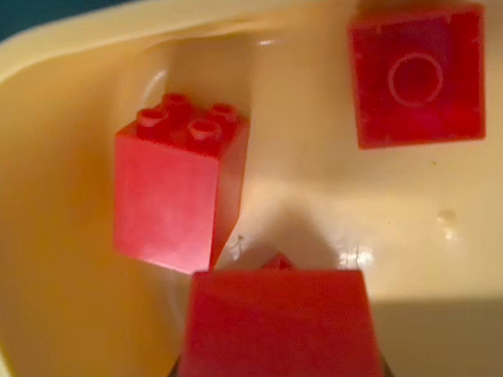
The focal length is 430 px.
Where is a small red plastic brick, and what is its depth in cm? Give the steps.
Location: (414, 53)
Opposite edges: (414, 13), (426, 143)
Span in the image = sqrt((426 - 414)^2 + (143 - 13)^2) = 131 px
Real span ≈ 3.3 cm
Distance from the camera = focal length * real span / span in the image = 430 * 3.3 / 131 = 10.8 cm
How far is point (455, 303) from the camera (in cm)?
15.4
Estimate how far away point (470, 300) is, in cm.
15.2
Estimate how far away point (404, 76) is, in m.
0.11
